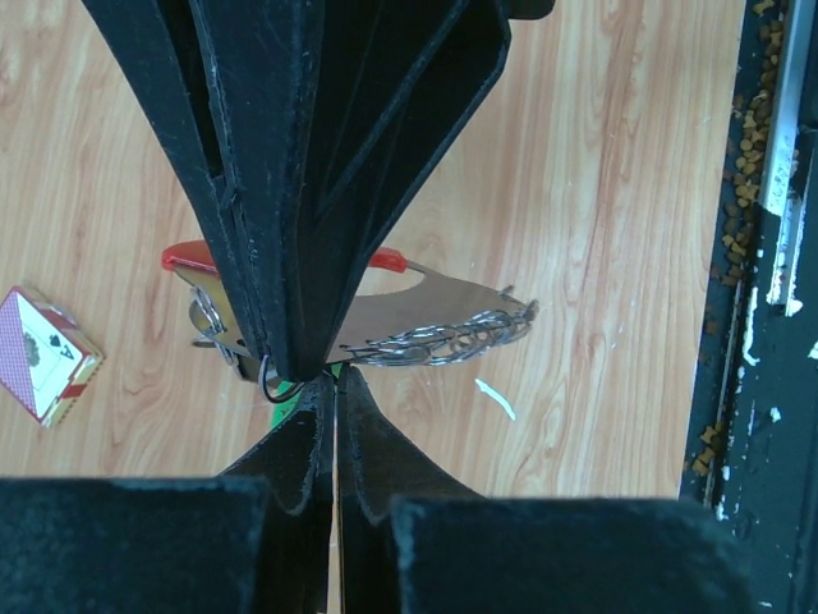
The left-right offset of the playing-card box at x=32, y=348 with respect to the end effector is 23 cm to the left.
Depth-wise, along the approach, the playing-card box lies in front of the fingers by 16 cm.
